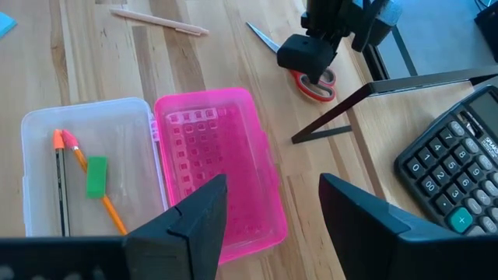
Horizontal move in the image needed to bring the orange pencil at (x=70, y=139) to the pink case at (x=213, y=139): right.
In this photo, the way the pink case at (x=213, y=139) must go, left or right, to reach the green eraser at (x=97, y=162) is left.
